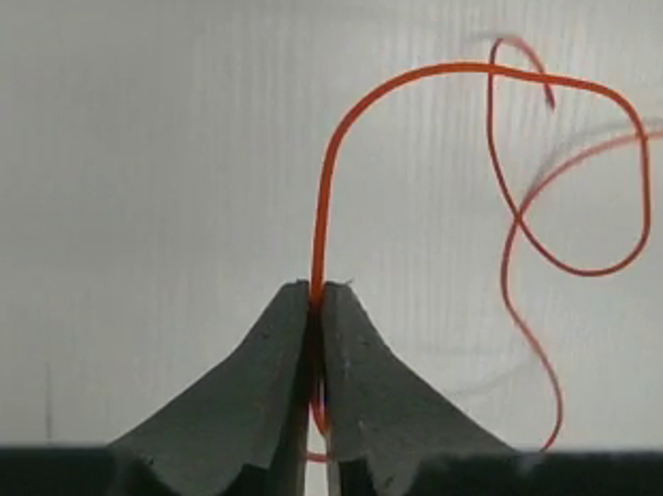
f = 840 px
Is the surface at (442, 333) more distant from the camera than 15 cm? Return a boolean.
True
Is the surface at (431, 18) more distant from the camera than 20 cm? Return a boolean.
True
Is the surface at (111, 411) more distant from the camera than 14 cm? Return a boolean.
True
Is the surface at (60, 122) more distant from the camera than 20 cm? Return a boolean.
True
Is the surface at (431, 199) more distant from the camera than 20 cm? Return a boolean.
True
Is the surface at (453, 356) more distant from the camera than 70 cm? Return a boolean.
False
